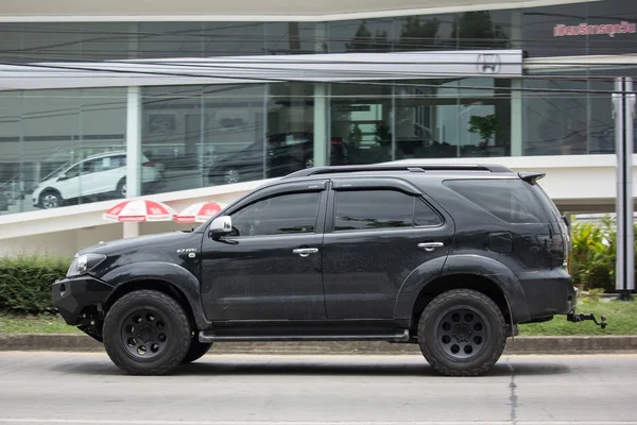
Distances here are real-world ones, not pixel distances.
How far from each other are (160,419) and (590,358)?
5.63 metres

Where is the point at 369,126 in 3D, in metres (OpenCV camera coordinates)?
(1.55, -2.57, 27.91)

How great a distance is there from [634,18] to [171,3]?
46.0 feet

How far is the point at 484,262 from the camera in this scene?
895cm

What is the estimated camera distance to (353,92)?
28.1 meters

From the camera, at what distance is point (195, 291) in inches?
365

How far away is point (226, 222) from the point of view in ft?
30.1

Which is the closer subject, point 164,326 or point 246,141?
point 164,326

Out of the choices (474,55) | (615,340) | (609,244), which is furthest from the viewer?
(474,55)

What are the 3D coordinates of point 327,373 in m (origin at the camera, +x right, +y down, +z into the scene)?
(0.09, 1.69, 9.76)

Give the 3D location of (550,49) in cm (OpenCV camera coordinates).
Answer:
(690, -485, 2759)

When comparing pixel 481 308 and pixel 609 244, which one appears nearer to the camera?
pixel 481 308

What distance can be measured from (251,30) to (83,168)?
6.65 meters

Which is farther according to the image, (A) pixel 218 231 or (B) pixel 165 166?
(B) pixel 165 166

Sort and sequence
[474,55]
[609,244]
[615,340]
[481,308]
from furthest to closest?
[474,55], [609,244], [615,340], [481,308]

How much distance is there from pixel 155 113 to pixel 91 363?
18985mm

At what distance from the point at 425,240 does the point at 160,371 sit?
298cm

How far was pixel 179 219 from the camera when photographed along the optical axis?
82.0ft

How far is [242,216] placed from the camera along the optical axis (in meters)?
9.47

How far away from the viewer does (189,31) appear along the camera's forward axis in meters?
28.9

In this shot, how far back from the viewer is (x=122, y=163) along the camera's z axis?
2869 centimetres

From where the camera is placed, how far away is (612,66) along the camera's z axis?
88.6 ft

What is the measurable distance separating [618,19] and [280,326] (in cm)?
2162
